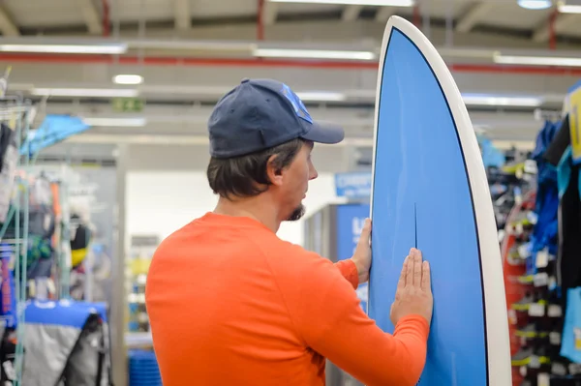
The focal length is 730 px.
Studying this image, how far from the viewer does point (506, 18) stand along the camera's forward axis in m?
13.6

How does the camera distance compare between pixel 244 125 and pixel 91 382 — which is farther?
pixel 91 382

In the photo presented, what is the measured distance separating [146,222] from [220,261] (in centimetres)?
1559

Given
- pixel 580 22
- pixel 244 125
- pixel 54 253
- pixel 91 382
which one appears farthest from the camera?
pixel 580 22

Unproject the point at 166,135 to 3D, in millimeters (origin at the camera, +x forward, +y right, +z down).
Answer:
(15531, -2655, -1219)

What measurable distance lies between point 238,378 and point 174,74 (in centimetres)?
1346

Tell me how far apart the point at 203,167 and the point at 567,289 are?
13359mm

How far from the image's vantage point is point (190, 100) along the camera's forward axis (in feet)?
50.7

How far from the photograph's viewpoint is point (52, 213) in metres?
5.50

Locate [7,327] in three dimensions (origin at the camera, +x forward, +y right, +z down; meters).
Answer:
(3.48, -1.35, 0.64)

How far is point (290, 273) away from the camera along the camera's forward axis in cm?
123

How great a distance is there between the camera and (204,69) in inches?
570

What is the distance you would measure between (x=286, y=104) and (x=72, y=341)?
3756 millimetres

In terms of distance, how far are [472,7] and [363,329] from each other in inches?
498

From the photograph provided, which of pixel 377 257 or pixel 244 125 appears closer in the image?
pixel 244 125

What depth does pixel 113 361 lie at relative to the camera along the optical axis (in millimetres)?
7586

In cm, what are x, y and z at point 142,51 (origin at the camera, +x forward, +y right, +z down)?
(1225, -248, -238)

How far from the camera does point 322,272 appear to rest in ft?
4.04

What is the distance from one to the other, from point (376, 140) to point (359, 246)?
272 mm

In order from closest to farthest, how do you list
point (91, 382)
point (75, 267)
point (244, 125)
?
point (244, 125), point (91, 382), point (75, 267)

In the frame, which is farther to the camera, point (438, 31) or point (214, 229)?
point (438, 31)

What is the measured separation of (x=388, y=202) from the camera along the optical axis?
67.9 inches

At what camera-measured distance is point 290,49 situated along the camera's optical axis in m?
8.35
